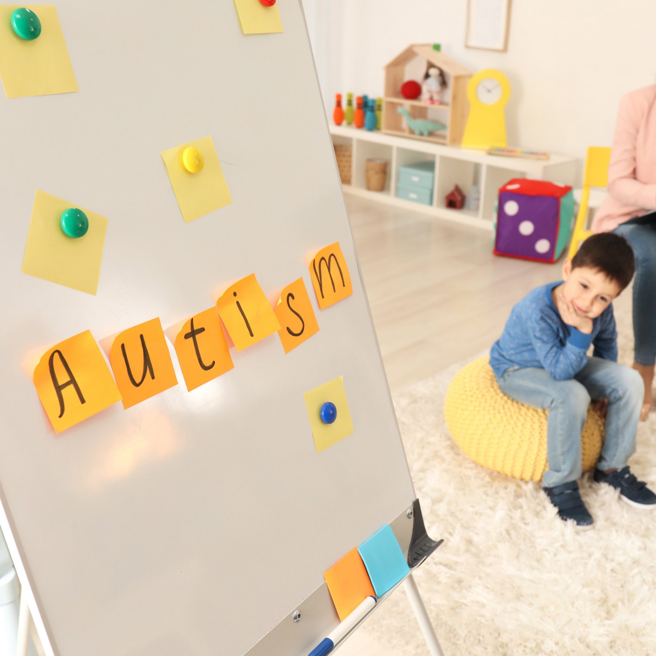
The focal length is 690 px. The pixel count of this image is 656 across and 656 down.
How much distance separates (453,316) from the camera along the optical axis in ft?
9.00

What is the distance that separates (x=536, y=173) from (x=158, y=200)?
3.17 meters

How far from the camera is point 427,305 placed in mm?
2852

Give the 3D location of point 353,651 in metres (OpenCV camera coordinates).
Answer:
(0.05, 0.62, 1.32)

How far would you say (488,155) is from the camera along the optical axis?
3711 mm

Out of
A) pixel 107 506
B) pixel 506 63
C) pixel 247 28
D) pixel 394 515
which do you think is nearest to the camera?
pixel 107 506

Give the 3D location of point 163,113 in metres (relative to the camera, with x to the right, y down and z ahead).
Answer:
(-0.15, -0.20, 0.63)

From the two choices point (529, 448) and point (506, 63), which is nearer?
point (529, 448)

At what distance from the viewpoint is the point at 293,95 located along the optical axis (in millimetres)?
761

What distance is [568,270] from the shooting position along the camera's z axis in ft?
5.41

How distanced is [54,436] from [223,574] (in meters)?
0.23

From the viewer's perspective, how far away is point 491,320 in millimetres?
2699

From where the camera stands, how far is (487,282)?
310 cm

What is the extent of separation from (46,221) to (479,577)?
1.23 meters

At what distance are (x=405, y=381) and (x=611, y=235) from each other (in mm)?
844

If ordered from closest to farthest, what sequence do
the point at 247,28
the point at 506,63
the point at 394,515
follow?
the point at 247,28 < the point at 394,515 < the point at 506,63

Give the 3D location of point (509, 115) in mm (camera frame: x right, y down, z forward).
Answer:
(1020, -1194, 3891)

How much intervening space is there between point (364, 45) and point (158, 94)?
4.18 meters

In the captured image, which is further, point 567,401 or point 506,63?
point 506,63

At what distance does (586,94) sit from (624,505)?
252 centimetres

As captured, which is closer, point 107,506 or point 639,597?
point 107,506

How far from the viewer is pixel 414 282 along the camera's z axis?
310cm

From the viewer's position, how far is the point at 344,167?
15.3 ft
